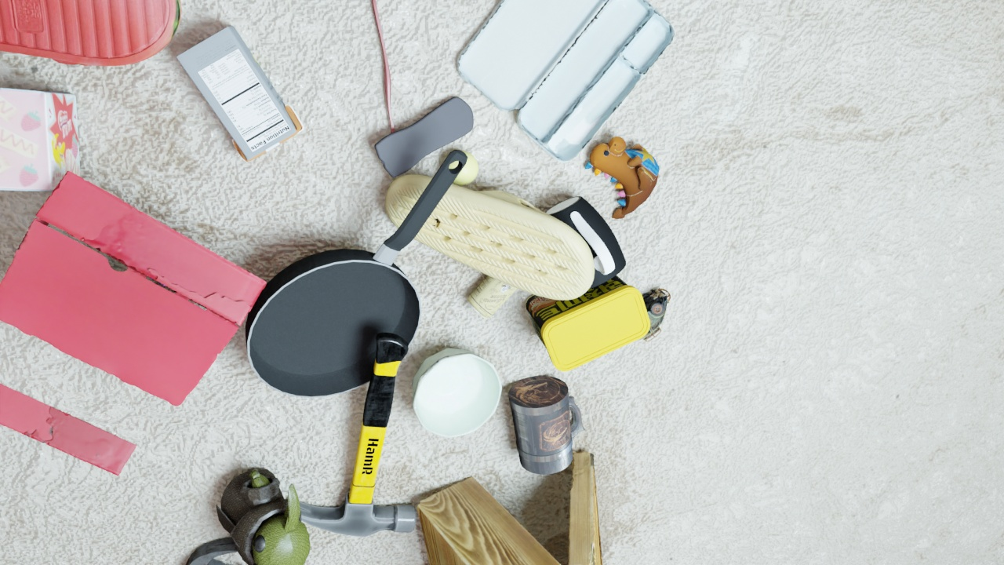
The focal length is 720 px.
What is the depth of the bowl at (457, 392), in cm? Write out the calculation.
Opposite edges: (413, 392), (501, 392)
True span across the line of sight ≈ 11.4 cm
Span in the image = 501 - 413 = 88 px
Distance from the camera = focal length * true span / span in the image = 720 * 11.4 / 88 = 93.3 cm
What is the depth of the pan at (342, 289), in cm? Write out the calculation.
Opposite edges: (246, 322), (467, 164)
True span across the line of sight ≈ 30.9 cm
Span in the image = sqrt((467 - 246)^2 + (322 - 164)^2) = 272 px
Distance from the camera = focal length * true span / span in the image = 720 * 30.9 / 272 = 81.8 cm
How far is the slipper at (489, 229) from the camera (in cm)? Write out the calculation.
Opposite edges: (389, 184), (592, 282)
True span across the line of sight ≈ 26.6 cm
Span in the image = sqrt((592 - 389)^2 + (282 - 184)^2) = 225 px
Distance from the camera = focal length * true span / span in the image = 720 * 26.6 / 225 = 85.1 cm
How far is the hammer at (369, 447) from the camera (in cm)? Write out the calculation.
Opposite edges: (384, 332), (395, 531)
True span across the line of sight ≈ 25.4 cm
Span in the image = sqrt((395 - 384)^2 + (531 - 332)^2) = 199 px
Distance from the camera = focal length * true span / span in the image = 720 * 25.4 / 199 = 91.9 cm
